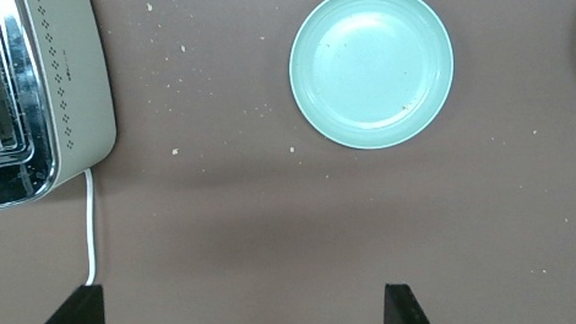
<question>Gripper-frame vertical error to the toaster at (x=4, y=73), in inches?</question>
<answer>3.0 up</answer>
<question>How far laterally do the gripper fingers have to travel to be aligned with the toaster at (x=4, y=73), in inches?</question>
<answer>9.1 left</answer>
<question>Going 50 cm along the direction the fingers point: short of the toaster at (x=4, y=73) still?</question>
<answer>No.</answer>
